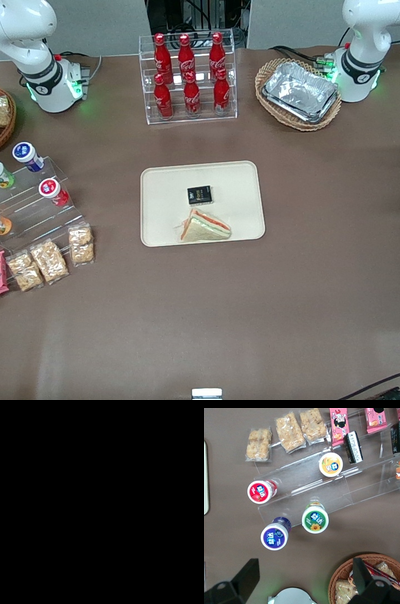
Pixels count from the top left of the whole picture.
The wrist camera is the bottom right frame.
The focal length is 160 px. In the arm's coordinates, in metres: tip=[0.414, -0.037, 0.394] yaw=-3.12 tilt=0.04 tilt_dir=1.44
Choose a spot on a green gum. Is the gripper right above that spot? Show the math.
Green gum: pixel (315, 520)
Going straight down, the gripper lands at: (313, 517)
Gap right in the picture ≈ 0.005 m
Gap up in the picture ≈ -0.007 m
Picture right, in the arm's axes = (cos(yaw), sin(yaw)) = (cos(-3.12), sin(-3.12)) = (-1.000, -0.022)
Picture up, in the arm's axes = (-sin(yaw), cos(yaw)) = (0.022, -1.000)
Move = gap right × picture right + gap up × picture up = 0.005 × (-1.000, -0.022) + (-0.007) × (0.022, -1.000) = (-0.005, 0.007) m
Goal = tip + move = (0.414, -0.037) + (-0.005, 0.007) = (0.409, -0.030) m
Distance to move = √((-0.005)² + 0.007²) = 0.009 m
Lined up (within 0.02 m)? 0.009 < 0.02, so yes
